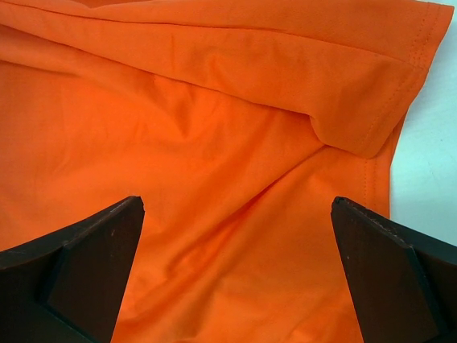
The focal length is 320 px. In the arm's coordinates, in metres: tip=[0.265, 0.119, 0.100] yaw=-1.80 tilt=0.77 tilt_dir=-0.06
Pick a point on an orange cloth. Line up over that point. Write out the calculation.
Orange cloth: pixel (239, 110)
Where the gripper would land: (255, 177)
Error right in the image ≈ -0.013 m
Error up in the image ≈ 0.048 m
Image right, in the arm's axes = (cos(yaw), sin(yaw)) = (cos(-1.80), sin(-1.80)) = (-0.227, -0.974)
Image up, in the arm's axes = (-sin(yaw), cos(yaw)) = (0.974, -0.227)
Move = error right × image right + error up × image up = -0.013 × (-0.227, -0.974) + 0.048 × (0.974, -0.227) = (0.050, 0.002) m
New position = tip + move = (0.265, 0.119) + (0.050, 0.002) = (0.315, 0.121) m
Length of the move = √(0.050² + 0.002²) = 0.050 m
Lined up to begin with (within 0.02 m)? 0.050 ≥ 0.02, so no
